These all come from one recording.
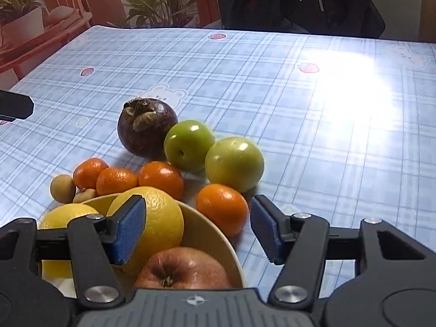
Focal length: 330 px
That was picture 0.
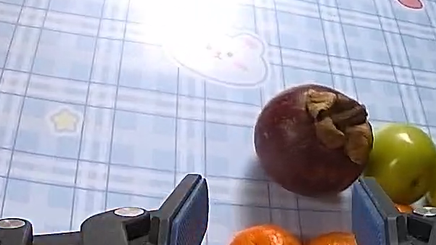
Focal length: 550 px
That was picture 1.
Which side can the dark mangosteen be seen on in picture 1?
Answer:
Right
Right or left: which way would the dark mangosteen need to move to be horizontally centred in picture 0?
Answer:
Right
